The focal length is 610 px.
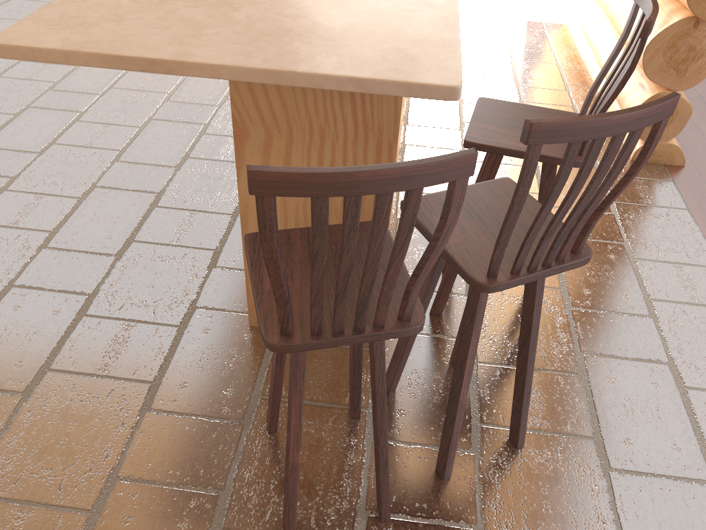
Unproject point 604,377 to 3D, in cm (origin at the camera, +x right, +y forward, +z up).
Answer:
(100, 243, -45)

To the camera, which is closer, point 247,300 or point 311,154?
point 311,154

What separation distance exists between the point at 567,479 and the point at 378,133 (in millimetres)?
1319

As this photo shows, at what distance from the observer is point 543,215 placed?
140 cm

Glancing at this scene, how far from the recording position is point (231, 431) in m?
2.15

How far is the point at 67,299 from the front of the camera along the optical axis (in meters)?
2.63

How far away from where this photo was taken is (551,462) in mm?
2122

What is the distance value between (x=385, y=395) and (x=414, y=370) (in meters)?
0.80

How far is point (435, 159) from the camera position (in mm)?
1054

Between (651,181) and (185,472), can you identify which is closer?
(185,472)

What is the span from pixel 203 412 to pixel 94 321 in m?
0.69

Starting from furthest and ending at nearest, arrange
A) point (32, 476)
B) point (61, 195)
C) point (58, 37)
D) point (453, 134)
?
1. point (453, 134)
2. point (61, 195)
3. point (32, 476)
4. point (58, 37)

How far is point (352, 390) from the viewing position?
6.80ft

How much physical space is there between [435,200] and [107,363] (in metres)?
1.44

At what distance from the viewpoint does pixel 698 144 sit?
159 inches

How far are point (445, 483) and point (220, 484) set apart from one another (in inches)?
29.2

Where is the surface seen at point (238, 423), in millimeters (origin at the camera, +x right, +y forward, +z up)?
(-407, 2183, -565)

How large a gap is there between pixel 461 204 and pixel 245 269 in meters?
1.37

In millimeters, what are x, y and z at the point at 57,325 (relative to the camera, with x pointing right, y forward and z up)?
(-1210, 2505, -247)

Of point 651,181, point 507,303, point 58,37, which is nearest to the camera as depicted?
point 58,37

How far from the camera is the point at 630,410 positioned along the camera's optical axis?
2.31 metres

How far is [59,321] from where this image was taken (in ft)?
8.27

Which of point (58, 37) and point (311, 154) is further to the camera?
point (311, 154)
